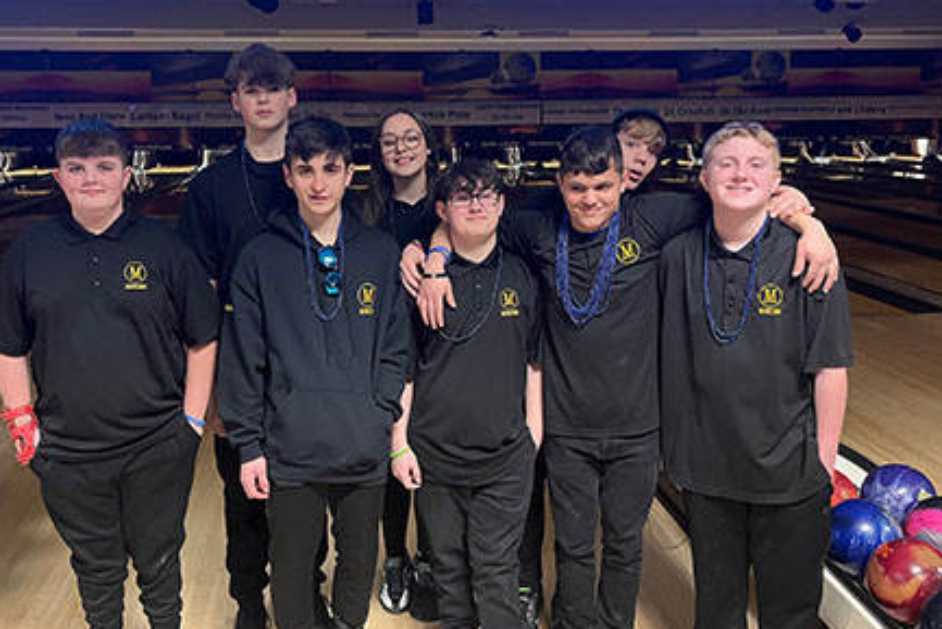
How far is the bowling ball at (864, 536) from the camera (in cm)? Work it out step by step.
Edges: (829, 559), (881, 508)
Real size ≈ 14.1 cm
Apparent size = √((881 − 829)² + (559 − 508)²) = 73 px
Focal length ≈ 820 px
Distance = focal length × real size / apparent size = 820 × 14.1 / 73 = 158.4 cm
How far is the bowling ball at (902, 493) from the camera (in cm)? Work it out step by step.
Edges: (870, 471), (918, 504)
Real size ≈ 13.3 cm
Apparent size = √((918 − 870)² + (504 − 471)²) = 58 px
Distance = focal length × real size / apparent size = 820 × 13.3 / 58 = 188.0 cm
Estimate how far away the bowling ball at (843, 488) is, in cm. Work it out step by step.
Edges: (835, 469), (835, 506)
Real size ≈ 8.4 cm
Apparent size = 506 − 469 = 37 px
Distance = focal length × real size / apparent size = 820 × 8.4 / 37 = 186.2 cm
